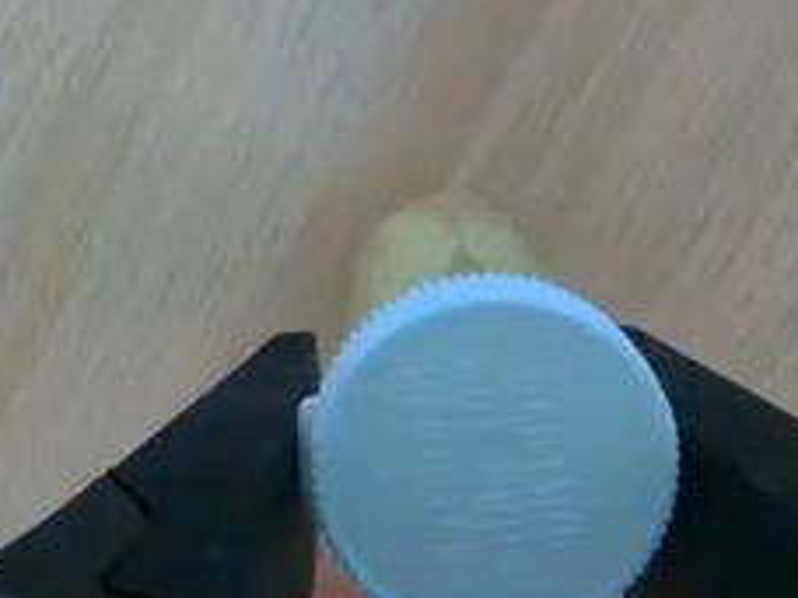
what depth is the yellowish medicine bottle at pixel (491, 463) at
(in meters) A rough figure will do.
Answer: 0.08 m
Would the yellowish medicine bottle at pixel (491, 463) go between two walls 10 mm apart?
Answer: No
